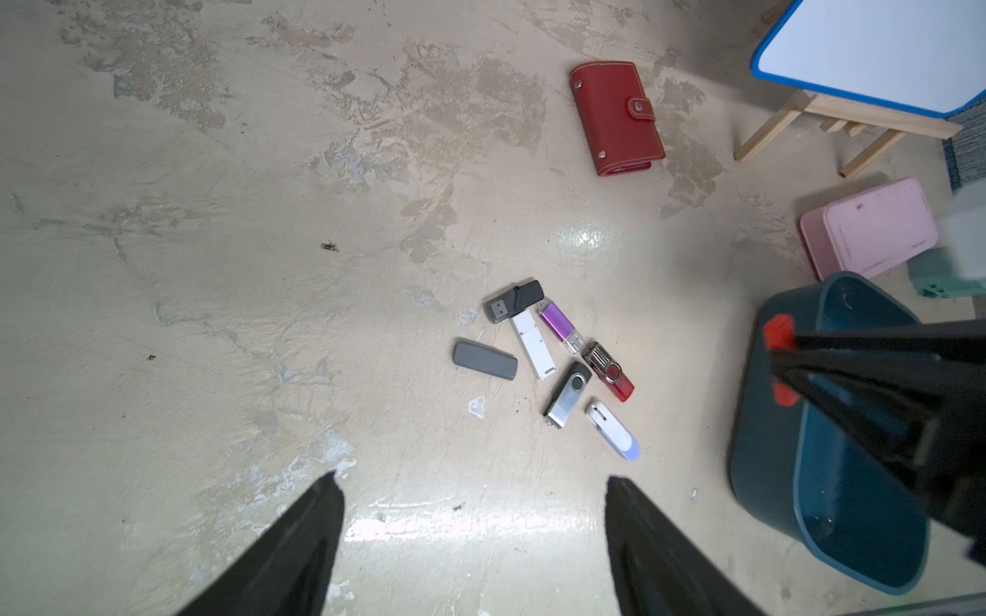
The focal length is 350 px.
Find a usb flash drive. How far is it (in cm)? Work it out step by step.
Position in the image: (525, 326)
Edge pixels: (519, 313), (547, 374)
Size in the image = √((547 − 519)² + (374 − 313)²) = 67 px
True size ≈ 5.5 cm
Depth = focal length × true size ÷ size in the image = 350 × 5.5 ÷ 67 = 28.7 cm
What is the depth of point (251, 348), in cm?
24.5
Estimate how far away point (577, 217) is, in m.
0.338
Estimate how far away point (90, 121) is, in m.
0.241
